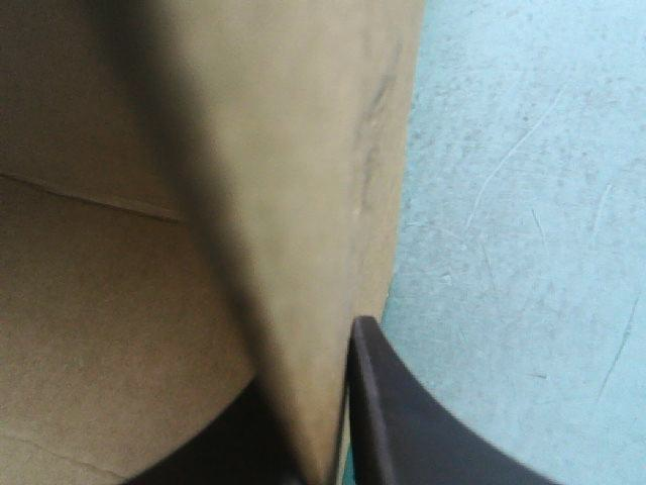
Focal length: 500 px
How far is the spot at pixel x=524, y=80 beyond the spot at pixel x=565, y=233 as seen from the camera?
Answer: Along the viewing axis, the spot at pixel x=524, y=80 lies beyond the spot at pixel x=565, y=233 by 1.7 inches.
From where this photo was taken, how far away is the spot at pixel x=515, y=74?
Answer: Relative to the camera, the spot at pixel x=515, y=74 sits at a depth of 10.2 inches.
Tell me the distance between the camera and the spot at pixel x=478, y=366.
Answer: The picture puts the spot at pixel x=478, y=366 at a depth of 7.5 inches.
